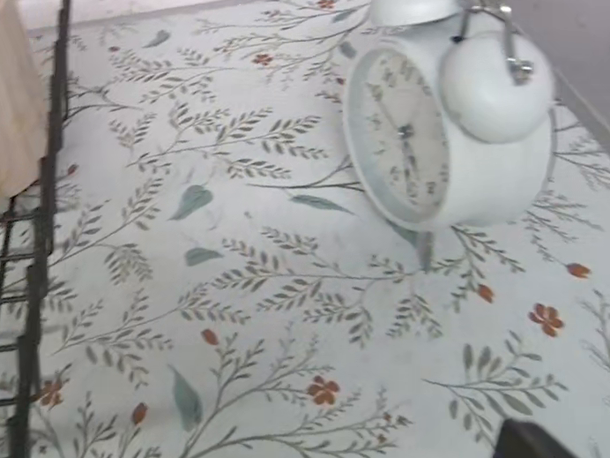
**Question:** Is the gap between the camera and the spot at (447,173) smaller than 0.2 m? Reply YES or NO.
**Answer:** NO

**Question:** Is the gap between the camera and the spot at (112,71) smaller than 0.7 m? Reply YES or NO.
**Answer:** YES

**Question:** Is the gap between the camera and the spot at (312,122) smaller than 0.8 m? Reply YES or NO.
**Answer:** YES

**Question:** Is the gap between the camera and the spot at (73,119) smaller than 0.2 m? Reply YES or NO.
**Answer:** NO

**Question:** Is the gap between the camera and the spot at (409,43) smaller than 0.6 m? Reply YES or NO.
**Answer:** YES

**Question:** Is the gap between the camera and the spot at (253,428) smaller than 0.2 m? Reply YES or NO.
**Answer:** NO

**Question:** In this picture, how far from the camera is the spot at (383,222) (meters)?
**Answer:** 0.382

